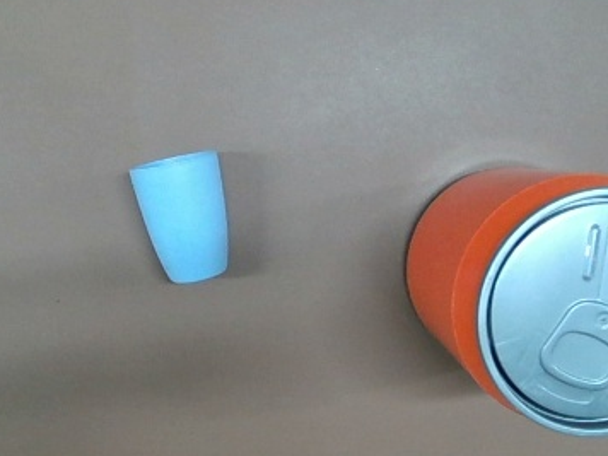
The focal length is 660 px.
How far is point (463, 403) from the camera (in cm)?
64.5
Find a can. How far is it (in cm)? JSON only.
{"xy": [574, 289], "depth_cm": 42.4}
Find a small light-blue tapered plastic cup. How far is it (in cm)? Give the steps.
Pixel: (180, 190)
Opposite edges: (172, 158), (197, 281)
Size in the image = sqrt((197 - 172)^2 + (281 - 158)^2) = 126 px
Actual size ≈ 11.1 cm
Depth = focal length * actual size / size in the image = 660 * 11.1 / 126 = 58.1 cm
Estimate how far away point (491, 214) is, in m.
0.459
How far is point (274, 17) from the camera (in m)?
0.589
